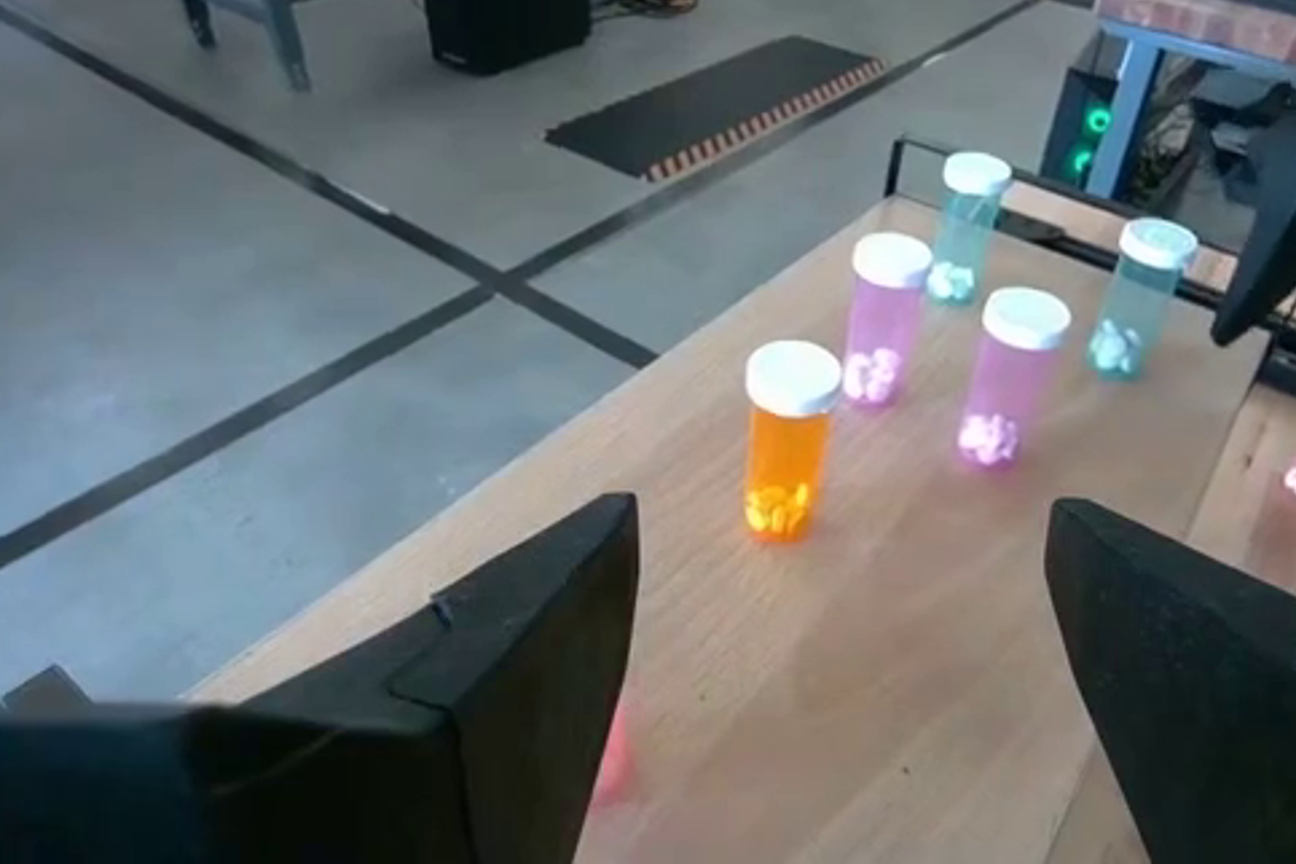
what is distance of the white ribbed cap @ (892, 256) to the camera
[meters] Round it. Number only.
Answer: 0.29
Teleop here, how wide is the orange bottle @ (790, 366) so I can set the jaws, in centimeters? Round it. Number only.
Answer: 2
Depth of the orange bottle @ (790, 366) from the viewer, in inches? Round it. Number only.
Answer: 10
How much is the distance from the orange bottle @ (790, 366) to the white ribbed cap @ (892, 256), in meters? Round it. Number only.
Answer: 0.07
